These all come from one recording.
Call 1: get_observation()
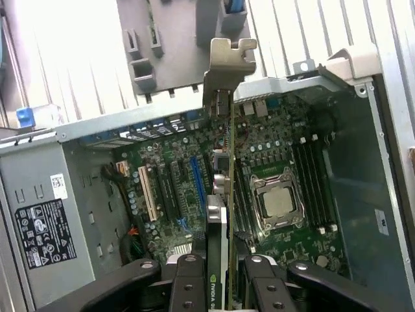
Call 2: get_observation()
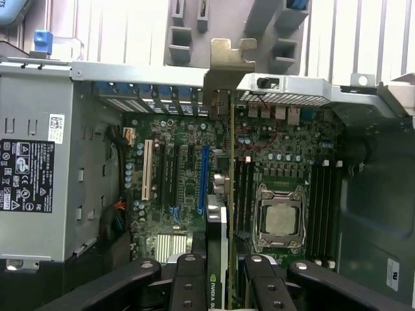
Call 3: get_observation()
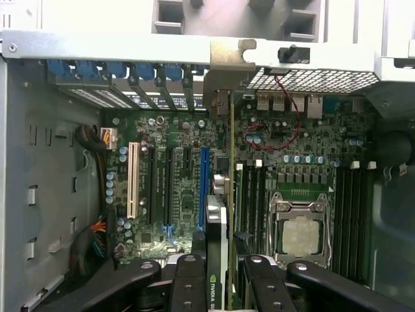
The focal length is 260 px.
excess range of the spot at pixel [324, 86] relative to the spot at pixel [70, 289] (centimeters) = 3.7
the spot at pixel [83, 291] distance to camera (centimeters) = 8.2
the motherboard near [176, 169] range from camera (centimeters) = 30.2
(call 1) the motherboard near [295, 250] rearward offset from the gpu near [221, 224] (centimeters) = 28.3
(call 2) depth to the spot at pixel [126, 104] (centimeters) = 30.8
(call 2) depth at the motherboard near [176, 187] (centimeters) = 37.4
